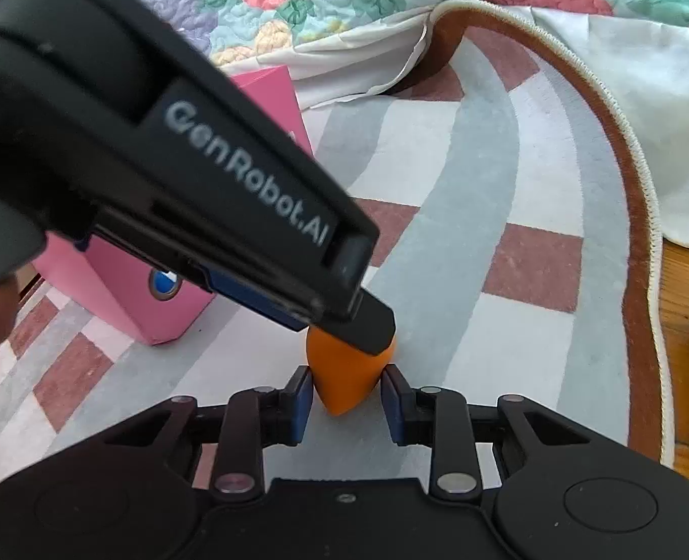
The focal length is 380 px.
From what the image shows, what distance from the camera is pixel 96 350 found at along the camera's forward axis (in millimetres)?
231

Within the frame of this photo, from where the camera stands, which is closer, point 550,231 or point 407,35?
point 550,231

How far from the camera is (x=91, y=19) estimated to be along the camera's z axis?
0.030 meters

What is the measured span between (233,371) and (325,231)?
5.98 inches

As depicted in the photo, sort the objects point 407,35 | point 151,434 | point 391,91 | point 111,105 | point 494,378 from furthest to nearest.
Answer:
point 391,91 → point 407,35 → point 494,378 → point 151,434 → point 111,105

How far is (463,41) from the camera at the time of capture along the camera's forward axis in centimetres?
27.1

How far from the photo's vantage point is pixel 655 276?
6.69 inches

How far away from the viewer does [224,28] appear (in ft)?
1.133

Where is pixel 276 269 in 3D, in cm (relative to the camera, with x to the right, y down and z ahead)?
(-1.1, -0.2, 6.2)

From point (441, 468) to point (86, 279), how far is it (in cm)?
21.7

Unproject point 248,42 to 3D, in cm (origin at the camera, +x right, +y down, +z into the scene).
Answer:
(-10.7, -26.5, 34.8)

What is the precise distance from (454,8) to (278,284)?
289 millimetres

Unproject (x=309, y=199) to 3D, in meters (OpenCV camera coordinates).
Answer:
(-0.006, -0.014, 0.062)

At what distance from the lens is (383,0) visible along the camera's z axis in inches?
10.26

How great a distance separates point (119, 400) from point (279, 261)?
0.201 m

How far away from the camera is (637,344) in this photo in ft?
0.487

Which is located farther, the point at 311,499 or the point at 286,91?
the point at 286,91

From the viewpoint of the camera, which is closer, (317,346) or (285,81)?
(317,346)

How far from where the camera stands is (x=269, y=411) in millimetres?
94

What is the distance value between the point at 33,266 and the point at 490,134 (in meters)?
0.522

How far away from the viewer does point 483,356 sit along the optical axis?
16.9cm

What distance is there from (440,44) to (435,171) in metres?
0.141

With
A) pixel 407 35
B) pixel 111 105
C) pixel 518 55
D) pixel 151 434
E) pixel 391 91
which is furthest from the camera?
pixel 391 91
